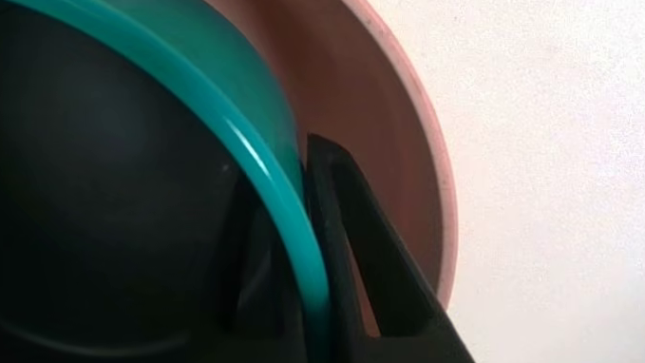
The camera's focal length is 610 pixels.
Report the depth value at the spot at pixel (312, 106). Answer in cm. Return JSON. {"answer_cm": 13.4}
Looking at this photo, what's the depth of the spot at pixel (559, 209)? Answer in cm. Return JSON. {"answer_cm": 20.3}
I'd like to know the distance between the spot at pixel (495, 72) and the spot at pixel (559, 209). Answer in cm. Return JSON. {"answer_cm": 4.9}
